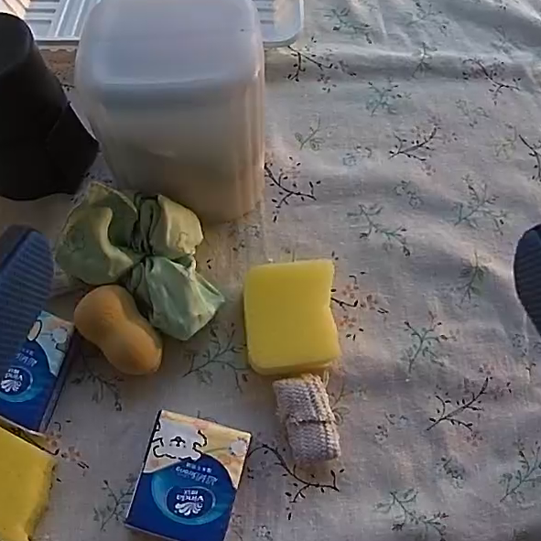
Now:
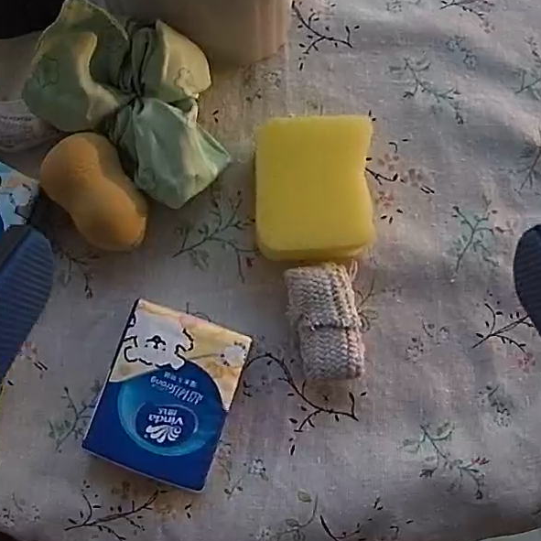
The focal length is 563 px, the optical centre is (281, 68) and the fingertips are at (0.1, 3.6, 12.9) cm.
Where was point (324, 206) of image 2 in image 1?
[299, 332]
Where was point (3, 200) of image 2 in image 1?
[45, 339]
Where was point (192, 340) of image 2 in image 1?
[205, 438]
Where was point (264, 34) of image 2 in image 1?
[243, 198]
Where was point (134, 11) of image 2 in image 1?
[139, 186]
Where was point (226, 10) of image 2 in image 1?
[213, 185]
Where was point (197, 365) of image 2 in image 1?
[210, 456]
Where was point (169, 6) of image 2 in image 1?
[167, 183]
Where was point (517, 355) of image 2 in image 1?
[465, 433]
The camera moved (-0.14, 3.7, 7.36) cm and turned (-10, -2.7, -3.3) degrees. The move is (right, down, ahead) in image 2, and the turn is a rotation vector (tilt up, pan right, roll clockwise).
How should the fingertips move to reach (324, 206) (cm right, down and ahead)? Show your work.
Match in image 1: (299, 332)
Lens distortion: too large to triangulate
Depth by eye ≈ 24.3 cm
Right of the camera ≈ 1.9 cm
Down from the camera ≈ 6.1 cm
Offset = (right, down, depth) − fingertips = (1.9, 6.1, 24.3) − (0.1, 3.6, 12.9) = (1.8, 2.5, 11.4) cm
If I closed now, would that point be between the fingertips? no
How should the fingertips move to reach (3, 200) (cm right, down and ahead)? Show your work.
Match in image 1: (45, 339)
Lens distortion: too large to triangulate
Depth by eye ≈ 23.4 cm
Right of the camera ≈ -12.9 cm
Down from the camera ≈ 6.1 cm
Offset = (right, down, depth) − fingertips = (-12.9, 6.1, 23.4) − (0.1, 3.6, 12.9) = (-13.0, 2.5, 10.5) cm
If I closed now, would that point be between the fingertips? no
